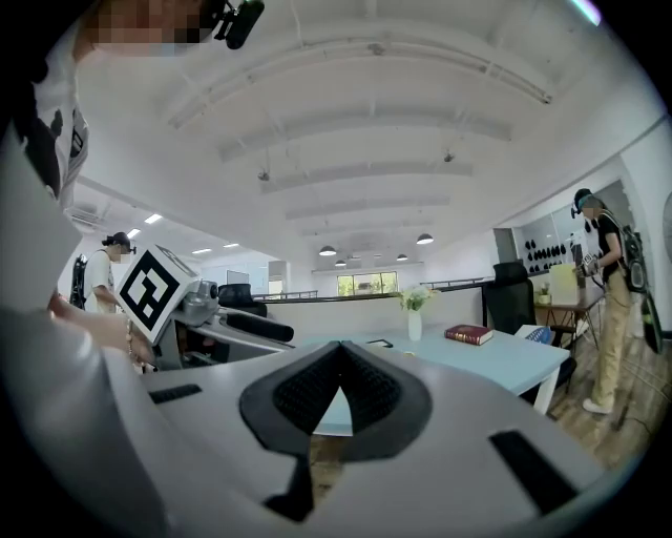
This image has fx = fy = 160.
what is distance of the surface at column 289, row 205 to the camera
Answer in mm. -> about 4322 mm
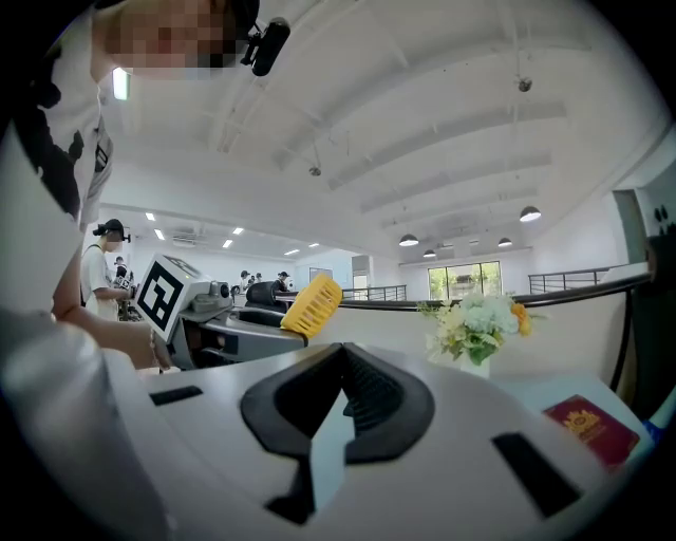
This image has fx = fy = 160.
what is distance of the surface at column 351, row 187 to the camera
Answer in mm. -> about 3823 mm
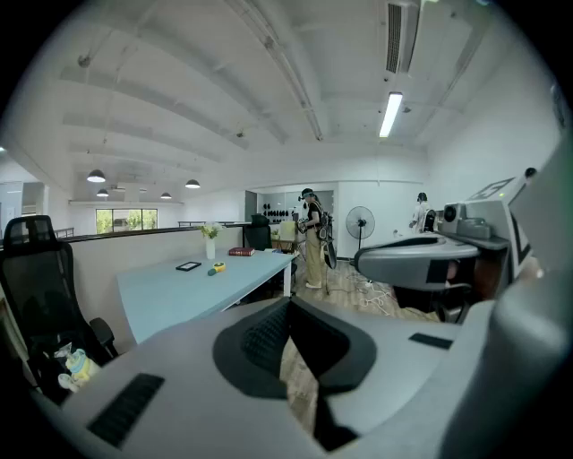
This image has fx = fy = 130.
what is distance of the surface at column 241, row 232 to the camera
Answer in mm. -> about 1736 mm
